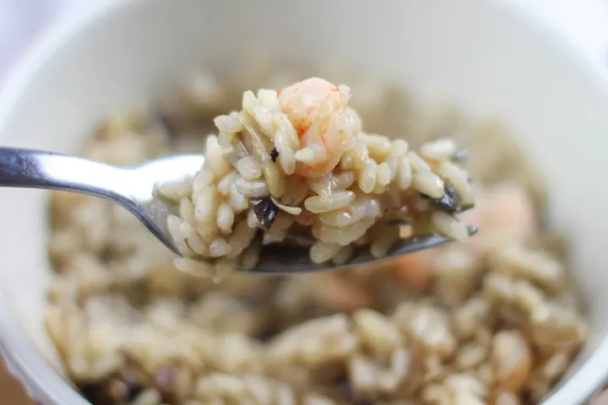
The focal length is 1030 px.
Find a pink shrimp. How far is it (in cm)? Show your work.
Pixel: (317, 124)
Edge pixels: (311, 78), (324, 174)
Size in pixels = sqrt((324 - 311)^2 + (174 - 78)^2) = 97 px
True size: about 1.7 cm
Distance = focal length * true size / size in pixels = 1030 * 1.7 / 97 = 18.1 cm
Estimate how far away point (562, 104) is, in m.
0.230
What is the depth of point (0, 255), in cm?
20.3
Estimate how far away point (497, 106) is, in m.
0.245
